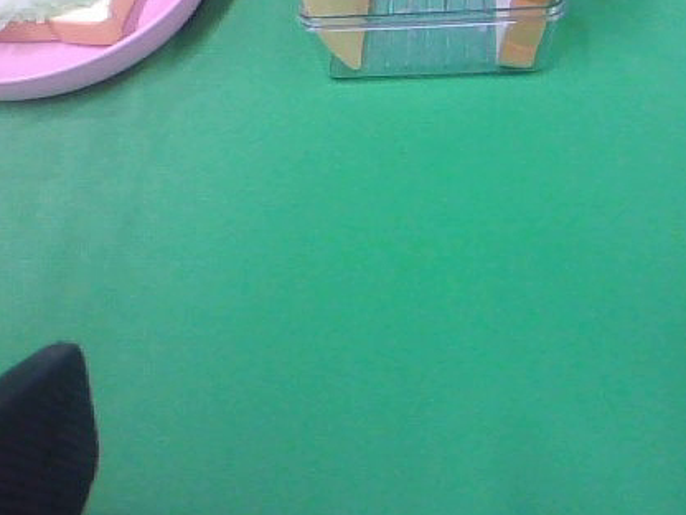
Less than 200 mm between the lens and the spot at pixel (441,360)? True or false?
False.
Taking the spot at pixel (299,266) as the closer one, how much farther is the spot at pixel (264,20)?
Around 79 mm.
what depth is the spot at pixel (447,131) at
Around 409 mm.
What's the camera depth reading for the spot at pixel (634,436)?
Around 326 mm.
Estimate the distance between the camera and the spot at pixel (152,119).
Around 440 mm.
